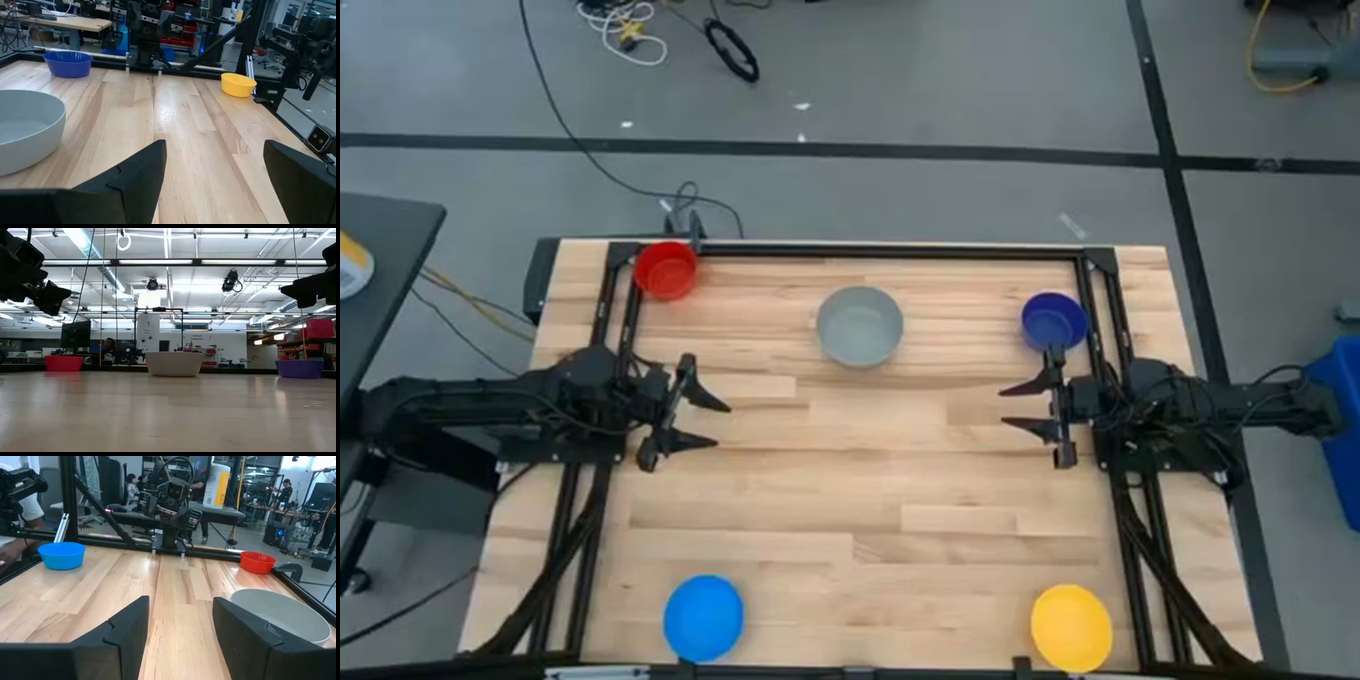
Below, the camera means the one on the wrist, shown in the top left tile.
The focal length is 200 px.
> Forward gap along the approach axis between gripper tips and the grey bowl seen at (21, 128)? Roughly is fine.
21cm in the pointing direction.
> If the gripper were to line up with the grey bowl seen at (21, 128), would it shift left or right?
I'm going with left.
